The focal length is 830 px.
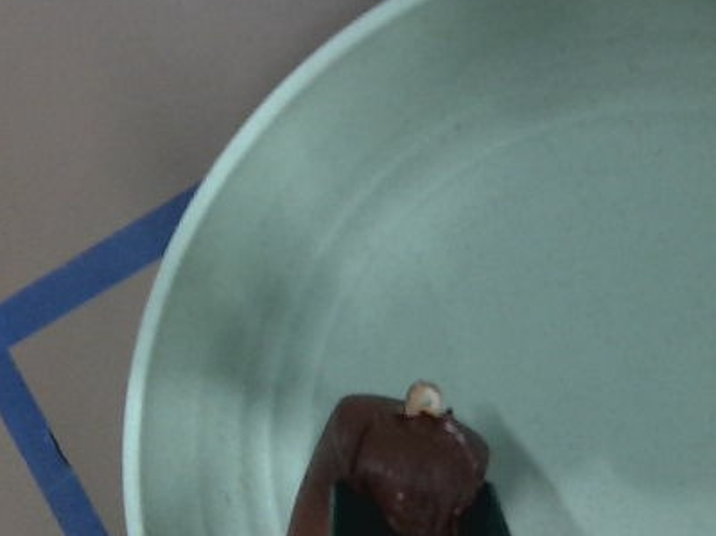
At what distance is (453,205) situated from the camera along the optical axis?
162 mm

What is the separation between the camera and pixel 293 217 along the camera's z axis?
16.0 centimetres

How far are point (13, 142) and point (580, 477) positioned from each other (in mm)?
140

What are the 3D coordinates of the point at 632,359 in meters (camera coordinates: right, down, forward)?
(0.053, 0.017, 0.160)

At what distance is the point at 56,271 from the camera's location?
0.184 m

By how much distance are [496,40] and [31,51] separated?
0.333ft

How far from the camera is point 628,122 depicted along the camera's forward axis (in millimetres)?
154

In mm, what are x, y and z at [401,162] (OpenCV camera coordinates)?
(8, -21, 160)

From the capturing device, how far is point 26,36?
17.9 cm

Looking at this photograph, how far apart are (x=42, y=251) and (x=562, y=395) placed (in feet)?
0.380

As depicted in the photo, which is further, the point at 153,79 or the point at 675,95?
the point at 153,79

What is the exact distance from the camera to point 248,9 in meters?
0.169

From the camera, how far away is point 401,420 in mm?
149

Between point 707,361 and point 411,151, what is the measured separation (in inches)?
2.70

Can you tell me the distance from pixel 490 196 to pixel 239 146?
0.163 feet

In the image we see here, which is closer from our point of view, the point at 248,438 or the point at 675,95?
the point at 675,95

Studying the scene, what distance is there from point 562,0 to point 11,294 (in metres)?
0.133

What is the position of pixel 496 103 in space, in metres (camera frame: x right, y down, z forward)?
(0.026, -0.031, 0.155)

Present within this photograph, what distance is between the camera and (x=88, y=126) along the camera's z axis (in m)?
0.179

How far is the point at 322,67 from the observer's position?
14.2 centimetres
